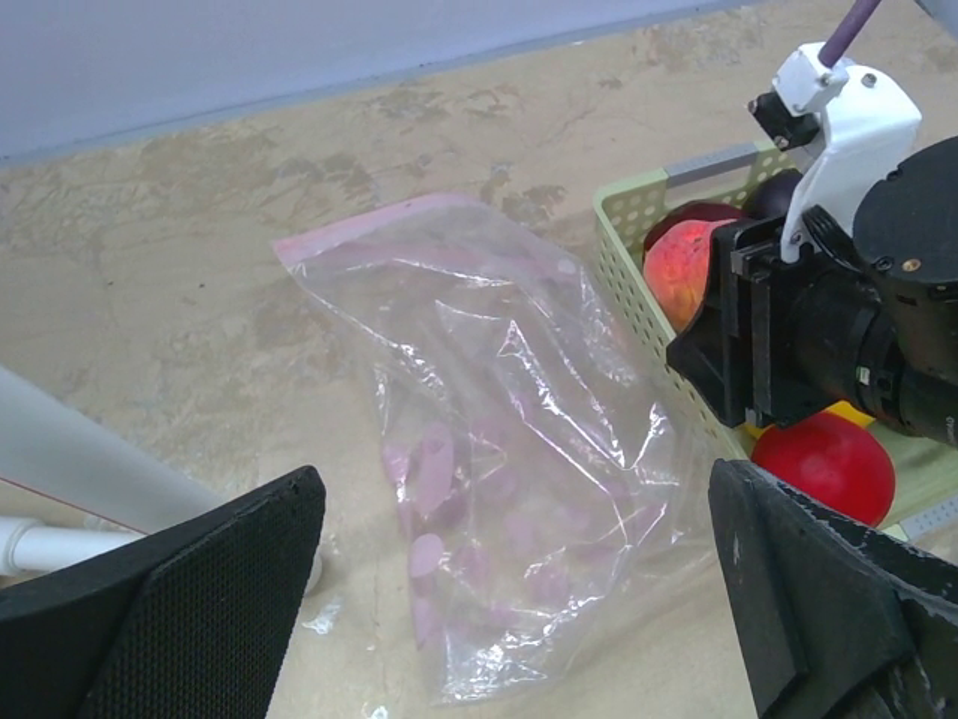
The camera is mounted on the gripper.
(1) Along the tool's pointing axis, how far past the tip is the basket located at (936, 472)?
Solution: 6.1 in
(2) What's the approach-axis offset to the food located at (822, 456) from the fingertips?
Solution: 4.7 in
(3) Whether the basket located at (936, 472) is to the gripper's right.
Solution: yes
